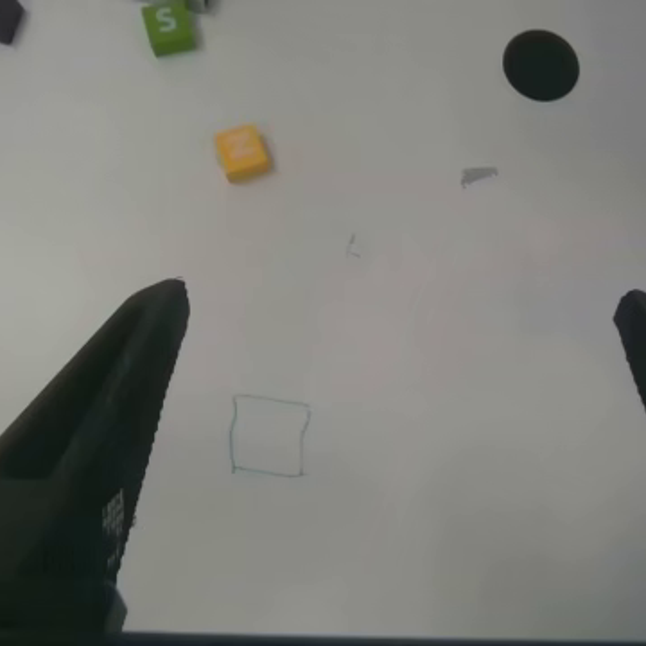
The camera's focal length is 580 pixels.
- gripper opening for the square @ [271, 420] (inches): 1.9
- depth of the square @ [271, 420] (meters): 0.381
